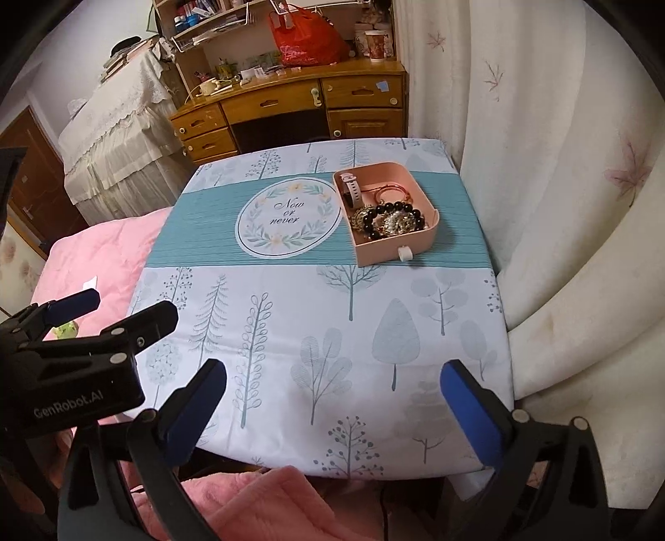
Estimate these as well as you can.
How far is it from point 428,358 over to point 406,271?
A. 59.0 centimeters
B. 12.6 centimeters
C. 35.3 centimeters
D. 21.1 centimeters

B

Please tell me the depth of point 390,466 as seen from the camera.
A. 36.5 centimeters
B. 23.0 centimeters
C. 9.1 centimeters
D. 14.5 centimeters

B

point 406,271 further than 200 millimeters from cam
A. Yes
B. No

A

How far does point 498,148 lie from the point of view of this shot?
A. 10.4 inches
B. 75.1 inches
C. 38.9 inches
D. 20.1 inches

A

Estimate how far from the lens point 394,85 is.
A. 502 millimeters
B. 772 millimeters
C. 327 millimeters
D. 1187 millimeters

B

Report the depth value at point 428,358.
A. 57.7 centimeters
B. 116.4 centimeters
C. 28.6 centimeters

C

